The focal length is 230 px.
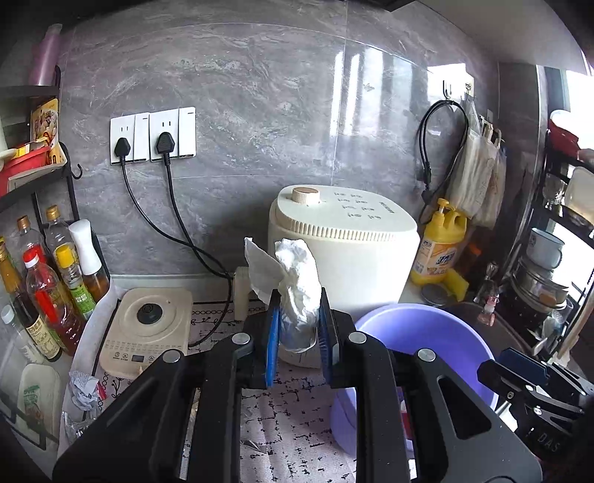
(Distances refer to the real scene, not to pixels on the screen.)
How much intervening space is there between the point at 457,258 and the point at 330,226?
56.4 cm

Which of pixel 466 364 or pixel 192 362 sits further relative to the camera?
pixel 466 364

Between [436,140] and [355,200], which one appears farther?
[436,140]

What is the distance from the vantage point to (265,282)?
0.445 feet

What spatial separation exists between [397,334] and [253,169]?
35.6 cm

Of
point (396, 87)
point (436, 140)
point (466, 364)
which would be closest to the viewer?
point (466, 364)

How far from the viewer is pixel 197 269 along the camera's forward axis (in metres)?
0.46

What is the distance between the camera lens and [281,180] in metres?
0.42

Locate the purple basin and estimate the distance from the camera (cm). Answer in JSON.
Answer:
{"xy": [427, 334], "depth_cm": 25.6}

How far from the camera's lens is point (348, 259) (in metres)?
0.24

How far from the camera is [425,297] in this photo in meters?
0.51

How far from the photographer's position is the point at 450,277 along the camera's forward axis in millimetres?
543

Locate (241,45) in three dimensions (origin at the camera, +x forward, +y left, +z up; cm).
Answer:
(28.4, 9.6, 33.5)

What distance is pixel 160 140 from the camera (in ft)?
1.01

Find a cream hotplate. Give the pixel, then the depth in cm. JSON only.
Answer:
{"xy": [149, 327], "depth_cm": 33.6}

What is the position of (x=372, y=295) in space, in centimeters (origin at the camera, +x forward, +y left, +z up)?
(26.5, -9.4, -7.0)

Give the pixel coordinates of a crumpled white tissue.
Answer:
(297, 282)

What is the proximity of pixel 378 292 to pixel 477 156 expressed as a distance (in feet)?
1.58

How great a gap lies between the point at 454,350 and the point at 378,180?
0.37 metres

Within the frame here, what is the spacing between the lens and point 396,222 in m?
0.27
